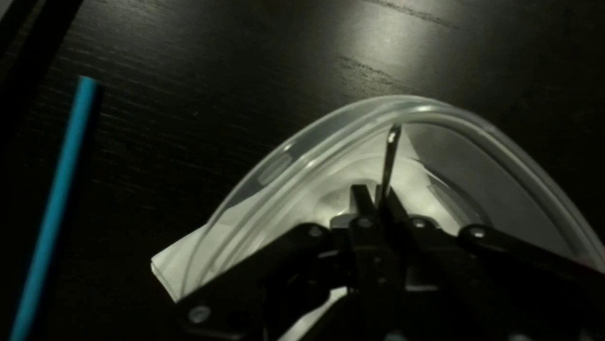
the spot at (56,161) distance to camera ... 7.7 inches
sensor-to-spot at (183,245) distance ... 8.0 inches
Euclidean distance the spot at (56,161) to the spot at (552,214) ... 9.8 inches
nearer of the spot at (552,214) and the spot at (216,90) ... the spot at (552,214)
deeper of the spot at (578,185) and the spot at (96,218) ... the spot at (578,185)
distance between the spot at (216,90) and the spot at (578,185) ... 9.8 inches
the spot at (503,157) depth estimate ... 5.8 inches
